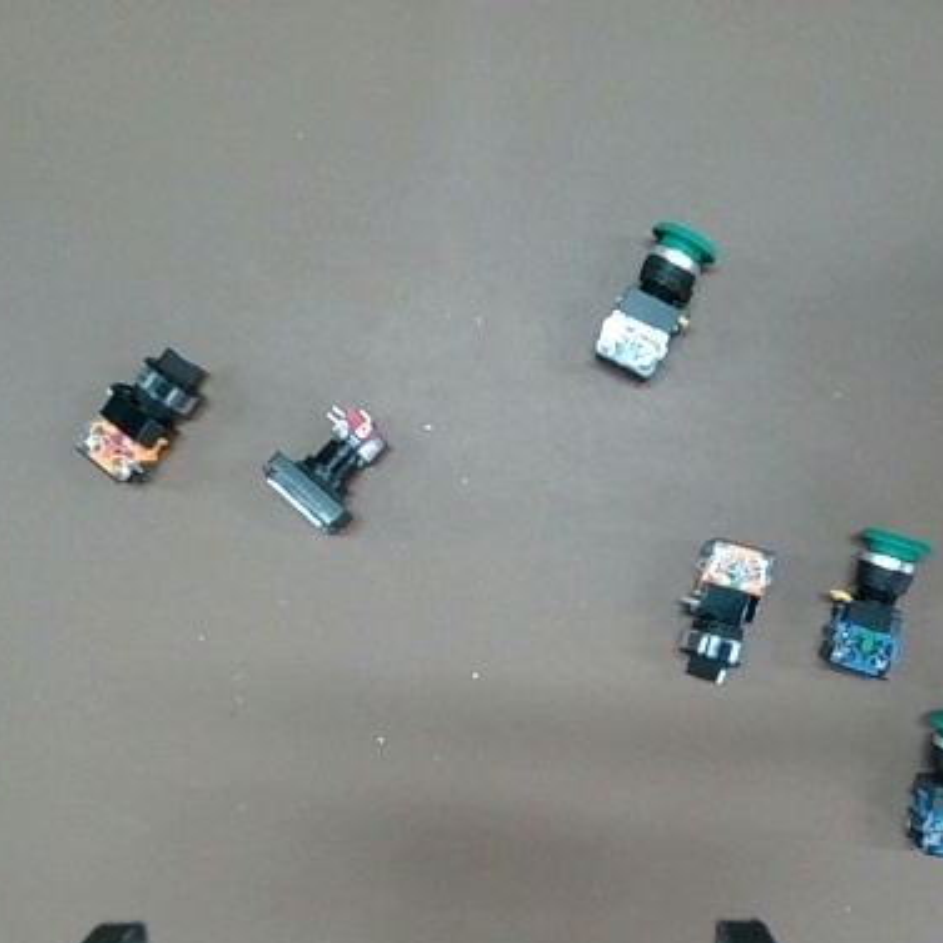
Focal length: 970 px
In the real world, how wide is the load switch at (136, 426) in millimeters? About 40 mm.
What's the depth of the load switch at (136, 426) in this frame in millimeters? About 532 mm.
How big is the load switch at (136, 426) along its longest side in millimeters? About 76 mm.
